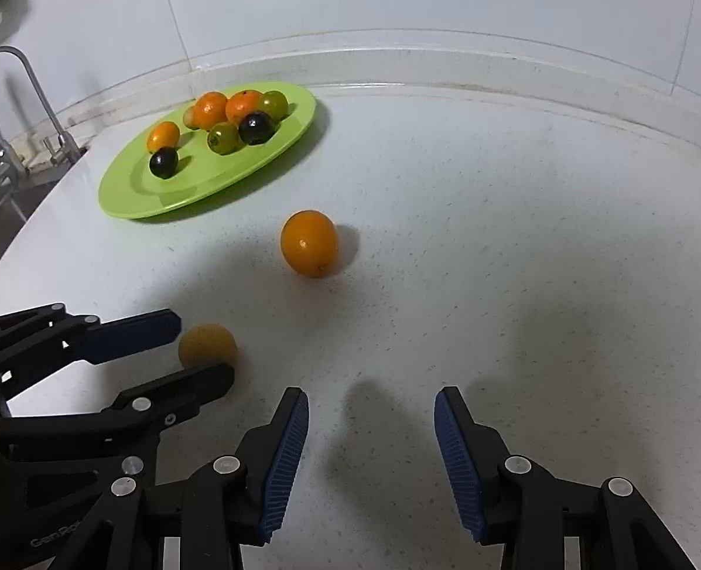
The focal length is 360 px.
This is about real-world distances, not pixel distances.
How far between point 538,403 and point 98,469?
0.547 feet

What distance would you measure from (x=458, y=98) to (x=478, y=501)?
0.345 meters

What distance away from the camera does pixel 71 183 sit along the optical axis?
35.1cm

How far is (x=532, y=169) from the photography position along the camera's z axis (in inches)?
9.13

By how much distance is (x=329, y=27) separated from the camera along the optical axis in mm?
315

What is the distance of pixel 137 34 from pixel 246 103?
0.876ft

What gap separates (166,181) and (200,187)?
5.9 cm

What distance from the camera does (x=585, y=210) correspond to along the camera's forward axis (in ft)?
0.665

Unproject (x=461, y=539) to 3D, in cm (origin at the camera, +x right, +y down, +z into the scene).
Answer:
(4.2, 9.7, 10.9)

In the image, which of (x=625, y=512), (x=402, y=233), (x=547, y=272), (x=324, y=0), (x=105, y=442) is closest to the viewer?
(x=625, y=512)

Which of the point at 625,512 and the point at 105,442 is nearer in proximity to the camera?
the point at 625,512

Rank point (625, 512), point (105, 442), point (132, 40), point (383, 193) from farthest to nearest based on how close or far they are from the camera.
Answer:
point (132, 40), point (383, 193), point (105, 442), point (625, 512)

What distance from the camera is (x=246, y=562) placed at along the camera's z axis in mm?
111

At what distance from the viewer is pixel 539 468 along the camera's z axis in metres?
0.069

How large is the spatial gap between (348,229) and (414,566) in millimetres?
178

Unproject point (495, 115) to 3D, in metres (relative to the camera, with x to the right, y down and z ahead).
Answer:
(0.129, -0.156, 0.285)

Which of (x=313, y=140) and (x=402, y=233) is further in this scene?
(x=313, y=140)

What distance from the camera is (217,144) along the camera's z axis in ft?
0.887

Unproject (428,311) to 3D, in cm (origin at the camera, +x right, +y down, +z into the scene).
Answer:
(3.8, 1.3, 17.3)

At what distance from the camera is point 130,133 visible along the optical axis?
1.304 feet

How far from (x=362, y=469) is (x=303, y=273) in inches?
3.96

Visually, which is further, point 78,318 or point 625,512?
point 78,318

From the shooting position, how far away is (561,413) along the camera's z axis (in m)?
0.132
